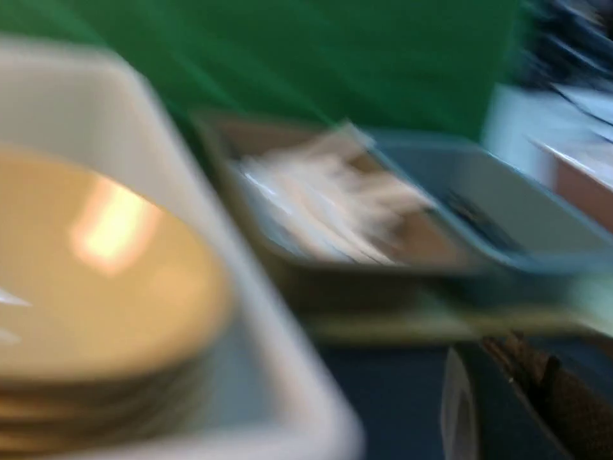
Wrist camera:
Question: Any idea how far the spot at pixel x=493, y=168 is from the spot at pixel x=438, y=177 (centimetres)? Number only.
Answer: 7.8

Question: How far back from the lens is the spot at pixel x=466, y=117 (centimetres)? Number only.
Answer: 83.9

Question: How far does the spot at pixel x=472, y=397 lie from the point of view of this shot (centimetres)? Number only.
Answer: 9.8

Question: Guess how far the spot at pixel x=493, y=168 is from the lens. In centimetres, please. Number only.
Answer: 83.8

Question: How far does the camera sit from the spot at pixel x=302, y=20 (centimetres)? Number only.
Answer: 69.2

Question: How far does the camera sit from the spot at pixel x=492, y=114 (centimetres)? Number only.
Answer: 84.9

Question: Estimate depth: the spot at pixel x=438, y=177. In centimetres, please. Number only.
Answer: 83.7

